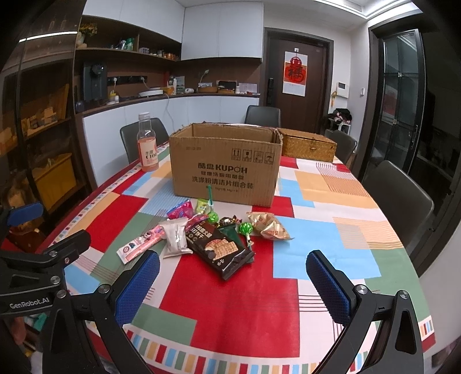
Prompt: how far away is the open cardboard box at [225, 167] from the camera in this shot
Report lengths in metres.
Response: about 0.355 m

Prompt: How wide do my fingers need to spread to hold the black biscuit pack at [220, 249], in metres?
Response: about 0.054 m

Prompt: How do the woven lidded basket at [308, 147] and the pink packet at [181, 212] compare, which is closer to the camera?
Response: the pink packet

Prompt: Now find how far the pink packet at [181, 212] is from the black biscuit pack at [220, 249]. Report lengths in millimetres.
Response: about 114 mm

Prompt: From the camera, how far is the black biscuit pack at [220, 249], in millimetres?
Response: about 264 mm

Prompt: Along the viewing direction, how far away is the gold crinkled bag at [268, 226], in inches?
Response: about 11.6 in

